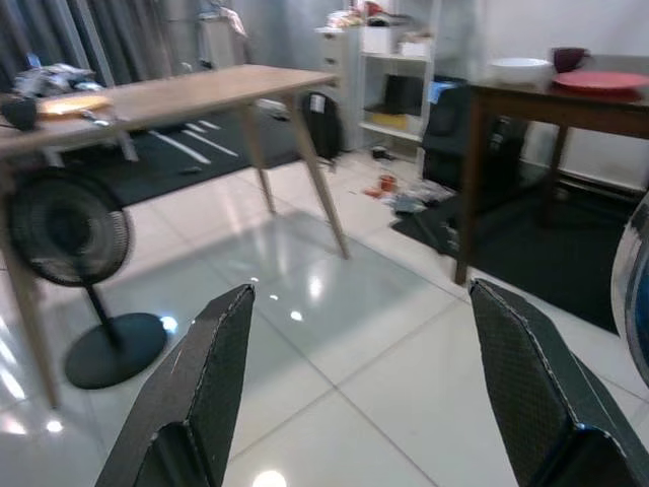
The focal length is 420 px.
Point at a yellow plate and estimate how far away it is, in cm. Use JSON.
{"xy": [53, 109], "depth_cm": 110.4}
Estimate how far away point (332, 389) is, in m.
1.123
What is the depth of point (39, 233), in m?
1.029
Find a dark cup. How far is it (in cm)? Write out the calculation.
Position in the image: (18, 111)
Endpoints: (18, 98), (18, 129)
Size in pixels = 129 - 98 = 31 px
Real size ≈ 6.7 cm
Depth = focal length · real size / size in pixels = 420 · 6.7 / 31 = 90.8 cm
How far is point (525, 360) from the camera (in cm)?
8.1
